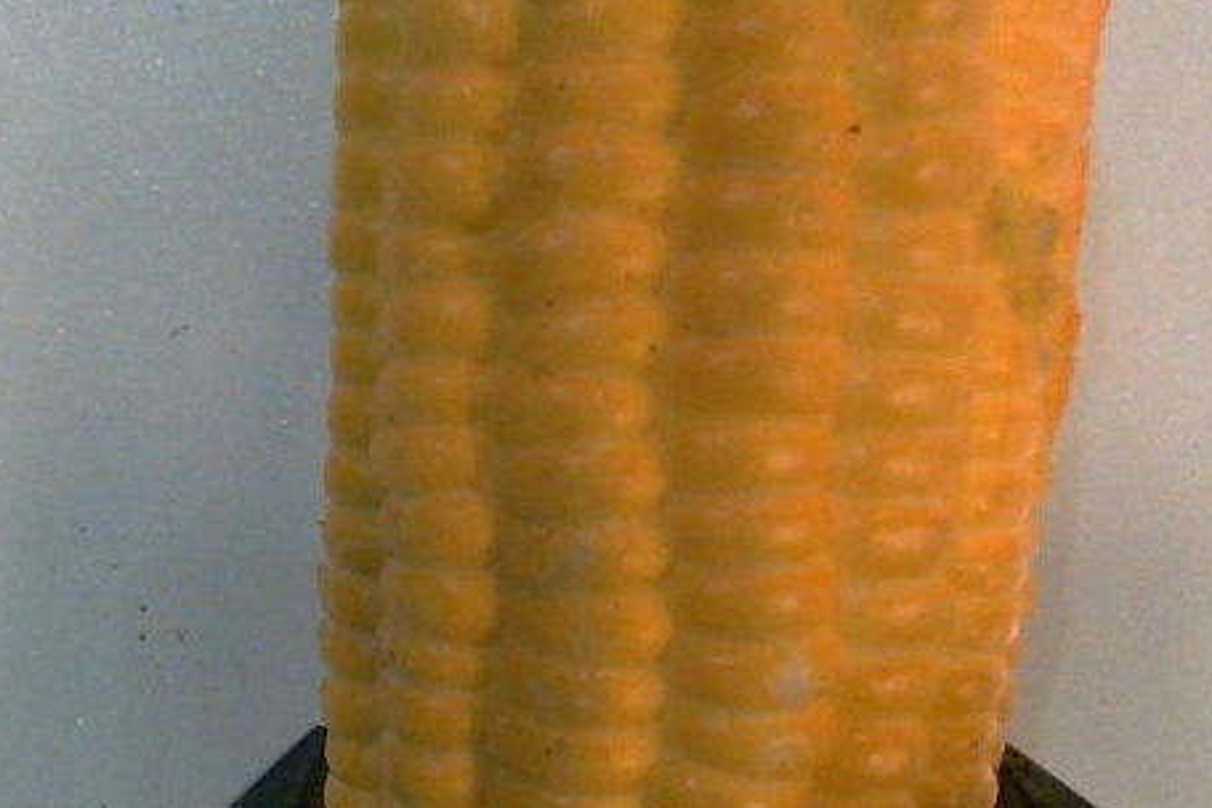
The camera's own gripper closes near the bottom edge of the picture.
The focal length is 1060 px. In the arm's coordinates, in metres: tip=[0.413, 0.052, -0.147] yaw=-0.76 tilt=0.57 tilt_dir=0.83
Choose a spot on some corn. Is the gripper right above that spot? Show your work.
Corn: at (700, 527)
Going straight down, the gripper lands at: (647, 772)
Offset right in the picture ~ -0.001 m
Offset up in the picture ~ 0.021 m
Picture right, in the arm's axes = (cos(yaw), sin(yaw)) = (cos(-0.76), sin(-0.76)) = (0.725, -0.689)
Picture up, in the arm's axes = (-sin(yaw), cos(yaw)) = (0.689, 0.725)
Move = offset right * picture right + offset up * picture up = -0.001 * (0.725, -0.689) + 0.021 * (0.689, 0.725) = (0.014, 0.016) m
New position = tip + move = (0.413, 0.052) + (0.014, 0.016) = (0.427, 0.068) m
Distance to move = sqrt(0.014**2 + 0.016**2) = 0.021 m
Lined up (within 0.02 m)? 0.021 >= 0.02, so no
